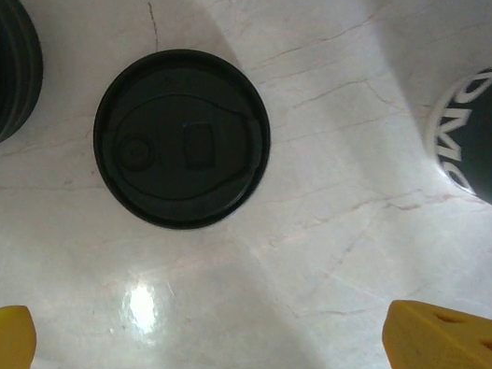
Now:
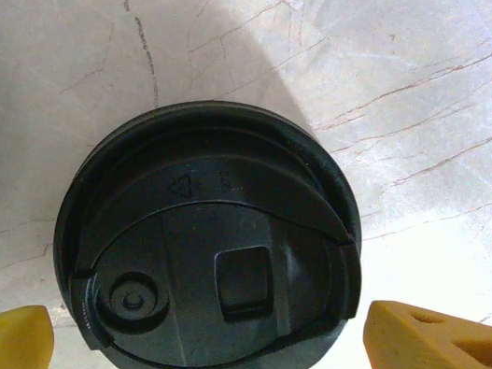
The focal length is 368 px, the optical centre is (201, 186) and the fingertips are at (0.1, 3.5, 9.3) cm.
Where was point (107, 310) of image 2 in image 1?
[122, 157]
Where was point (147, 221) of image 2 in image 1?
[145, 104]
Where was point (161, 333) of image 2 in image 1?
[151, 173]
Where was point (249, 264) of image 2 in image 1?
[201, 135]
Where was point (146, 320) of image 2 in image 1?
[143, 165]
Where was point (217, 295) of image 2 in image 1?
[183, 151]
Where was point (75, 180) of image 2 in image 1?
[109, 88]
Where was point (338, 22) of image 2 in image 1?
[256, 10]
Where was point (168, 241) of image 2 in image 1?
[157, 116]
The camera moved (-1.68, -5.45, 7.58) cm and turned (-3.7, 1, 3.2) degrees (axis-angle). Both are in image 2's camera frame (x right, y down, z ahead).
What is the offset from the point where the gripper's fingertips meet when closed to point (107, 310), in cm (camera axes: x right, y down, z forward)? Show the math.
In image 1: (122, 157)
Lens distortion: small
Corrected for the turn = (122, 157) rotated by (3.7, -1, -3.2) degrees = (113, 137)
Shift in y = 137 - 310 = -173 px
Pixels from centre = 137 - 186 = -49 px
Depth = (focal length · move down - pixels from centre · move ahead) / shift = (368 · (-5.45) - (-49) · 7.58) / (-173) = (-2005.6 - (-371.42)) / (-173) = -1634.18 / (-173) = 9.4 cm
Right of the camera = (x - centre x) · depth / focal length = (107 - 201) · 9.4 / 368 = -2.4 cm
Down from the camera = (y - centre y) · depth / focal length = (310 - 186) · 9.4 / 368 = 3.2 cm
Offset = (right, down, depth) - fingertips = (-2.4, 3.2, 9.4) - (0.1, 3.5, 9.3) = (-2.5, -0.3, 0.1) cm
Would the fingertips close on that exact spot? maybe
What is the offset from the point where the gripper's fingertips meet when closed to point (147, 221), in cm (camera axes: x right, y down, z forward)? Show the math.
In image 1: (145, 104)
Lens distortion: small
Corrected for the turn = (145, 104) rotated by (3.7, -1, -3.2) degrees = (132, 82)
Shift in y = 82 - 221 = -139 px
Pixels from centre = 82 - 186 = -104 px
Depth = (focal length · move down - pixels from centre · move ahead) / shift = (368 · (-5.45) - (-104) · 7.58) / (-139) = (-2005.6 - (-788.32)) / (-139) = -1217.28 / (-139) = 8.8 cm
Right of the camera = (x - centre x) · depth / focal length = (147 - 201) · 8.8 / 368 = -1.3 cm
Down from the camera = (y - centre y) · depth / focal length = (221 - 186) · 8.8 / 368 = 0.8 cm
Offset = (right, down, depth) - fingertips = (-1.3, 0.8, 8.8) - (0.1, 3.5, 9.3) = (-1.4, -2.7, -0.5) cm
Would the fingertips close on that exact spot? no
